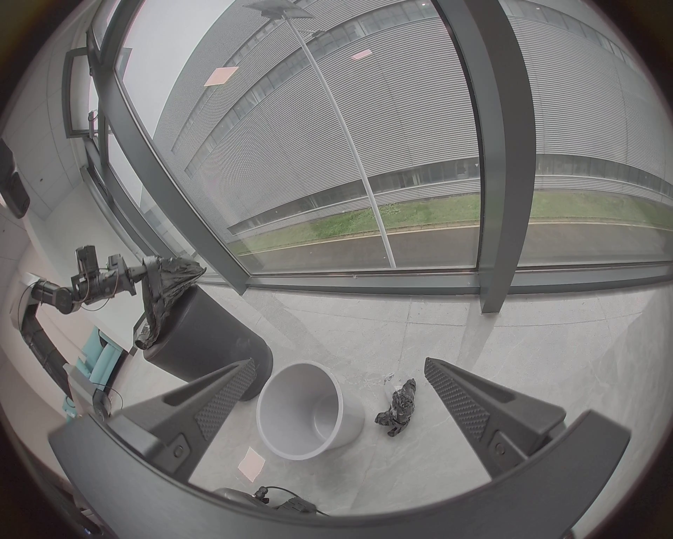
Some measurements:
The spot at pixel (211, 207) has a depth from the camera of 0.878 meters.
In this photo, of the spot at pixel (359, 269) and the spot at pixel (362, 332), the one closer to the camera is the spot at pixel (362, 332).
The spot at pixel (192, 157) is at a depth of 0.651 meters.
Along the camera's viewing axis, the spot at pixel (283, 116) is 0.434 meters out.
The estimated distance from the spot at pixel (393, 307) to the spot at pixel (394, 241) is 0.256 meters.
From the viewpoint of this photo, the spot at pixel (393, 307) is 0.697 meters away.
The distance from the camera to the spot at pixel (394, 241) is 0.647 meters.
